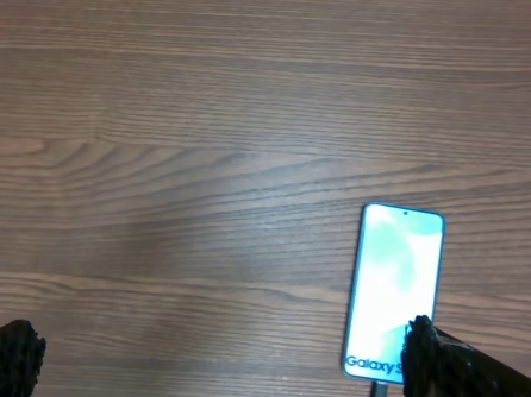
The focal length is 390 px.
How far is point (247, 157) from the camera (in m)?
0.363
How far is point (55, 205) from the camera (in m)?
0.353
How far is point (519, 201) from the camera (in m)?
0.368
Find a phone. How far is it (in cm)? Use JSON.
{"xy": [397, 271], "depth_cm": 35.0}
